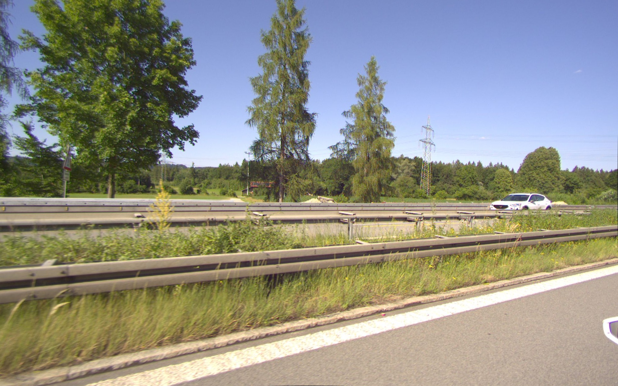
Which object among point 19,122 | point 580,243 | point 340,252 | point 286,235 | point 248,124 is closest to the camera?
point 286,235

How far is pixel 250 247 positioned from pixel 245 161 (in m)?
20.0

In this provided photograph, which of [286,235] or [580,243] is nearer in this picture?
[286,235]

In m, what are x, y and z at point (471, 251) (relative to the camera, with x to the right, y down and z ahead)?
(3.33, 1.13, 6.61)

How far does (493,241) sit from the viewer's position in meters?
6.59

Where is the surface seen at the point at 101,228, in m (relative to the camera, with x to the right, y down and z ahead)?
(-3.21, 0.49, 4.86)

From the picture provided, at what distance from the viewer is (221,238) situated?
444cm

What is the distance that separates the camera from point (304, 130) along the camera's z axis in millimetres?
21205

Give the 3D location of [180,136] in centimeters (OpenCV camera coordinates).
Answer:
(-781, -339, 1895)

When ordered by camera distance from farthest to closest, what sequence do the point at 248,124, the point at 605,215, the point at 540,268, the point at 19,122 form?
the point at 248,124 → the point at 19,122 → the point at 605,215 → the point at 540,268

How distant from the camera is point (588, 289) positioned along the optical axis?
5365 millimetres

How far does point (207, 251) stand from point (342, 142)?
81.9ft

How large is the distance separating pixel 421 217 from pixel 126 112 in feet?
44.4

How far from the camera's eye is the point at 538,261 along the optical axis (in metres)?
6.70

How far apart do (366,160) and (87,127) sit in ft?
64.7

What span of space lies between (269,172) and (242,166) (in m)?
2.20

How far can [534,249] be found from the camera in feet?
25.1

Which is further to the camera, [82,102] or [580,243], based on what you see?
[82,102]

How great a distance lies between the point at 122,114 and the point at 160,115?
171 cm

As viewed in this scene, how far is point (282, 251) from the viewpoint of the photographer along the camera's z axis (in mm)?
4112

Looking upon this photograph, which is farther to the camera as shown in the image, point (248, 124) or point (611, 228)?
point (248, 124)

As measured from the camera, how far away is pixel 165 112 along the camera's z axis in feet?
52.6

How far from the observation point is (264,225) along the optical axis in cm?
478
